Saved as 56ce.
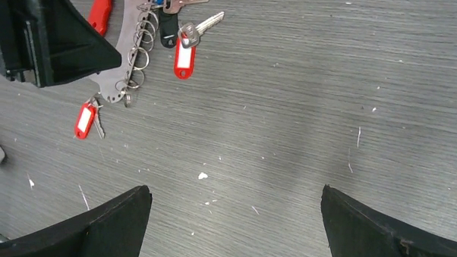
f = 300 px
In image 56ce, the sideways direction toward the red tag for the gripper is left.
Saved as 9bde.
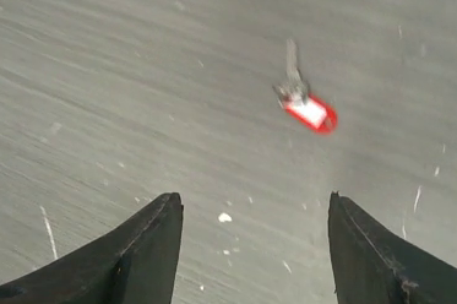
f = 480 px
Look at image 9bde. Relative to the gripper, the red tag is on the right.
